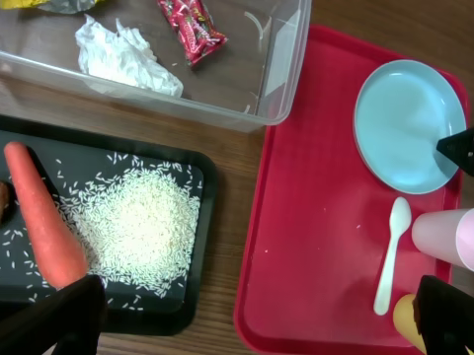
Prompt: If the goal is to get the carrot nearer the photo's vertical midline, should I tap its right or left side?
Response: left

Prompt: Which vertical line of a 3x3 composition grid lies farther from the pale blue bowl at (x=408, y=108): left or right?
Response: left

Prompt: Suppose the carrot gets packed so it sits right over the red wrapper. In the photo, does the carrot move right or left?
Response: right

Prompt: To come at the red wrapper from its side facing the gripper, should you approach it from its right or left, in the camera's view?
Response: right

